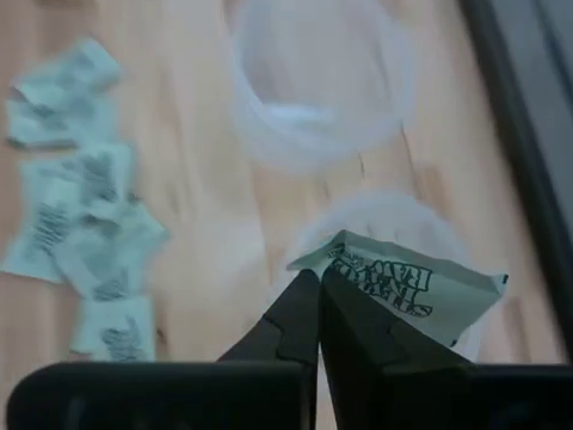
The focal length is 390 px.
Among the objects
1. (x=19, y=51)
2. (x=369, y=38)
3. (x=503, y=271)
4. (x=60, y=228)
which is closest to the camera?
(x=60, y=228)

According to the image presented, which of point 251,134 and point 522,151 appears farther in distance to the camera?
point 522,151

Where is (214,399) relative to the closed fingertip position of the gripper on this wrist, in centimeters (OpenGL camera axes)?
(-1.6, 0.1, 7.2)

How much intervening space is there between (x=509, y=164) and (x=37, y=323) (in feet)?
1.245

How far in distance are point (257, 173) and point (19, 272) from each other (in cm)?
16.0

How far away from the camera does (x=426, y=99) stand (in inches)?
13.52

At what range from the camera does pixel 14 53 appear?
0.257m

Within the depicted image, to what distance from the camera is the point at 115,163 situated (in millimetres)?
255

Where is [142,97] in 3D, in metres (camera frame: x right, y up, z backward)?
(-0.101, 0.083, -0.274)

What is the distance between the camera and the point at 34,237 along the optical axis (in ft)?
0.758

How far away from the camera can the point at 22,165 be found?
0.792 feet

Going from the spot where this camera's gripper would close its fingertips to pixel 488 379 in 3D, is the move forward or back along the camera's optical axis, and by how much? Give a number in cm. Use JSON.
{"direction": "back", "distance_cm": 7.2}

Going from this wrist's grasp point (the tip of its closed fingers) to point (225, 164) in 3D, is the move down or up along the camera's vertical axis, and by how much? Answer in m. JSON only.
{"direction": "up", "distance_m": 0.055}

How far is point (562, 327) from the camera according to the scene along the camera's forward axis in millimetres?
320

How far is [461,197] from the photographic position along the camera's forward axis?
12.88 inches

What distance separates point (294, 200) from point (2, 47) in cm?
22.1

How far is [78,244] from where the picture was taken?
236 millimetres

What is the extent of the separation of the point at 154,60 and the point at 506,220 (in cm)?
31.0

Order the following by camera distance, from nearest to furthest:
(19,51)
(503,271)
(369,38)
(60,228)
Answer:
(60,228), (19,51), (503,271), (369,38)

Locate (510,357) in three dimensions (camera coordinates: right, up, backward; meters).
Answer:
(0.173, -0.110, -0.302)

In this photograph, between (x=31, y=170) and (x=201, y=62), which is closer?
(x=31, y=170)

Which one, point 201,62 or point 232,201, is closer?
point 232,201

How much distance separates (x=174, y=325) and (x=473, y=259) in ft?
0.764

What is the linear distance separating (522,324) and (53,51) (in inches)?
15.89

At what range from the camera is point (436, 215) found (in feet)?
1.035

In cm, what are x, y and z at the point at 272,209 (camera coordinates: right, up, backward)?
(-1.0, 0.4, -28.0)

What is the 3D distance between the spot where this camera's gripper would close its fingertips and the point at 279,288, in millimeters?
161
